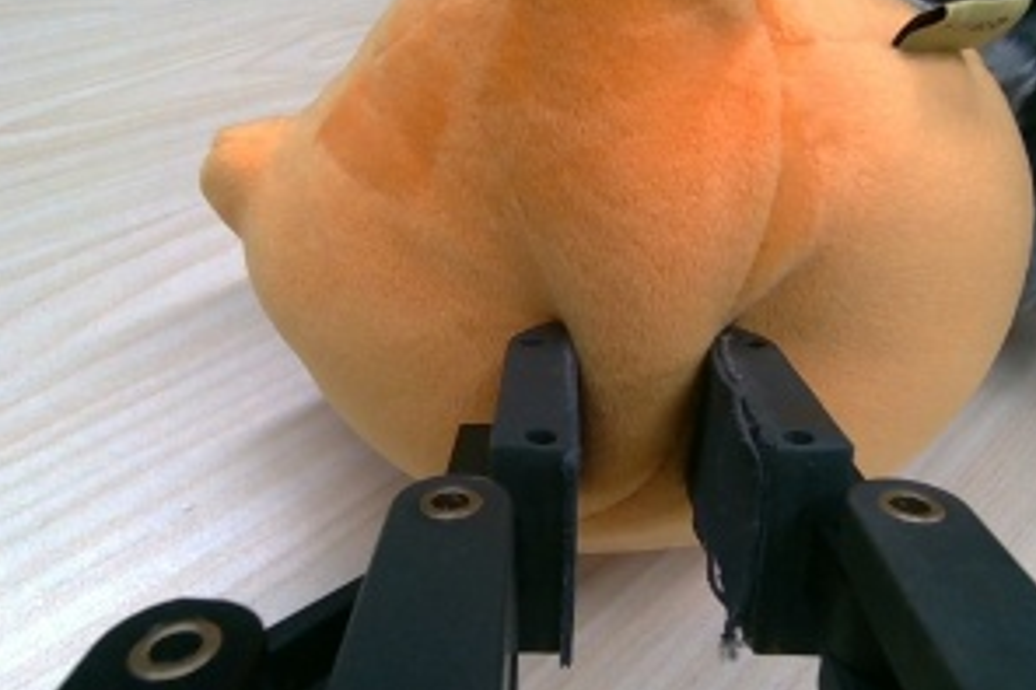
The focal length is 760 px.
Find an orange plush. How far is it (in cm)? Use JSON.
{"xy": [628, 148], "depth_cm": 10.6}
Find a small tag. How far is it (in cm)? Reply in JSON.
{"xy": [964, 26], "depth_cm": 12.0}
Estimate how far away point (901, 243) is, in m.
0.102
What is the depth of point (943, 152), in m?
0.119
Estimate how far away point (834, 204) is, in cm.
11.5
